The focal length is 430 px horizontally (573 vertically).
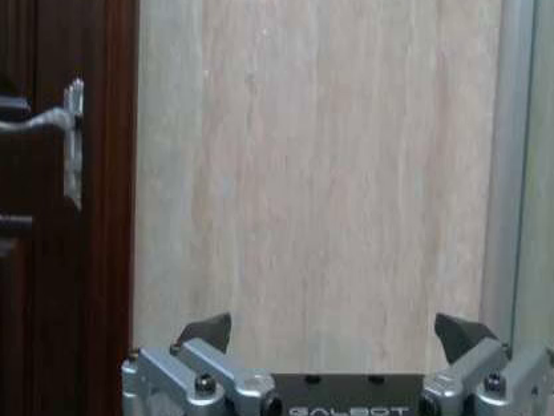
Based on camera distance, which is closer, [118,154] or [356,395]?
[356,395]

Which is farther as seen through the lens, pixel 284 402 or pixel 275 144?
pixel 275 144

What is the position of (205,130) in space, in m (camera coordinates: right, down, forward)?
(-0.096, -0.080, 0.595)

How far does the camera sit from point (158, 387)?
0.473ft

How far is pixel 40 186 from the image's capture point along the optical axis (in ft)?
2.288

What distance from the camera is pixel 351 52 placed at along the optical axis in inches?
23.08

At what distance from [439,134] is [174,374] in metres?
0.542

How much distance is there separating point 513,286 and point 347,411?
0.548m

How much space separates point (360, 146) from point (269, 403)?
497 millimetres

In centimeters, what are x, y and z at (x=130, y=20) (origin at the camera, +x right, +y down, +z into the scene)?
(-18.7, -18.2, 56.4)

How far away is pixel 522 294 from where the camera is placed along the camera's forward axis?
58.7 centimetres

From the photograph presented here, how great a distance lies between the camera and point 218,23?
22.95 inches

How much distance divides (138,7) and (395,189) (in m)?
0.393

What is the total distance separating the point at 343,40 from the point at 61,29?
43.3 cm

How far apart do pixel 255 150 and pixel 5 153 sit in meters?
0.400

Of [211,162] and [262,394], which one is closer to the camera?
[262,394]

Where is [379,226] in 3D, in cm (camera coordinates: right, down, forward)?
(14.8, 1.9, 60.7)

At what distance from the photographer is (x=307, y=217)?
60.5 centimetres

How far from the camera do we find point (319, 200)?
0.603 m

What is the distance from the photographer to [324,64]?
588 mm

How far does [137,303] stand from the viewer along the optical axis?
61.4 centimetres
